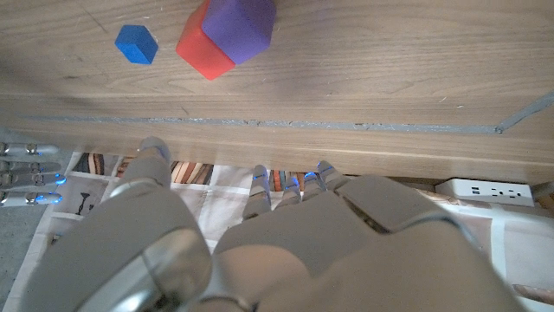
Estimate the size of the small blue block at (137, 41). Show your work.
Real size ≈ 3.9 cm
Endpoints: (128, 61), (145, 27)
Apparent size = √((145 − 128)² + (61 − 27)²) = 38 px
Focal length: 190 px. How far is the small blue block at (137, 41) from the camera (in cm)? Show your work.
Distance = focal length × real size / apparent size = 190 × 3.9 / 38 = 19.5 cm
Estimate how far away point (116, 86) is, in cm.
31.7
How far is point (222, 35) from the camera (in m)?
0.148
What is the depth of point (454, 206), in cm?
42.1
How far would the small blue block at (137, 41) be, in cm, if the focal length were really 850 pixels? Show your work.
Distance = focal length × real size / apparent size = 850 × 3.9 / 38 = 87.2 cm
